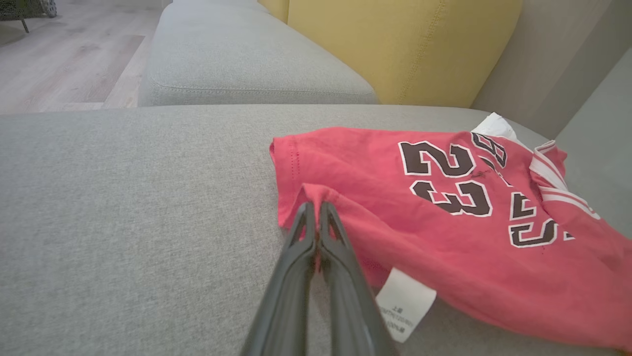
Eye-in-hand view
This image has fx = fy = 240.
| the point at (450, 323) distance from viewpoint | 15.2 centimeters. |
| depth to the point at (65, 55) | 128.2 centimeters. |
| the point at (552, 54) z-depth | 56.9 centimeters. |
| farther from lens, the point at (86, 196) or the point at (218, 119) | The point at (218, 119). |
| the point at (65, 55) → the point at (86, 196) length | 184.9 centimeters. |
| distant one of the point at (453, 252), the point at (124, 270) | The point at (453, 252). |
